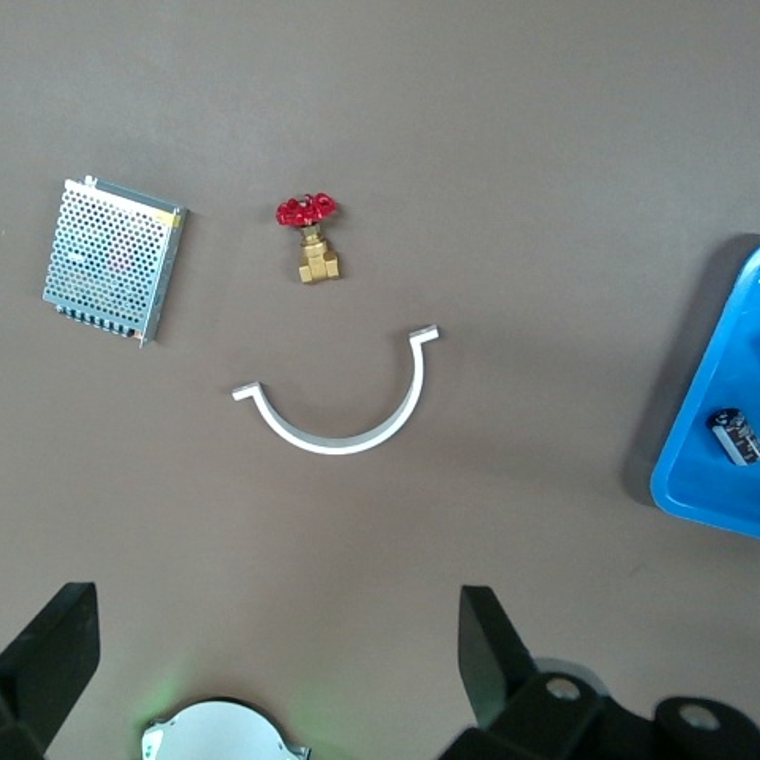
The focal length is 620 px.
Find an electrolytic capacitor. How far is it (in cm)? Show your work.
Location: (743, 447)
Opposite edges: (719, 411), (754, 462)
Span in pixels = sqrt((754 - 719)**2 + (462 - 411)**2) = 62 px
Real span ~ 5.6 cm
Depth = focal length * real span / span in pixels = 620 * 5.6 / 62 = 56.0 cm
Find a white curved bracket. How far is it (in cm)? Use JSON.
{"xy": [317, 444], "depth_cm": 59.1}
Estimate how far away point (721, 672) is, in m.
0.643
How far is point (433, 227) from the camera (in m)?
0.549
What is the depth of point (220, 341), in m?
0.590
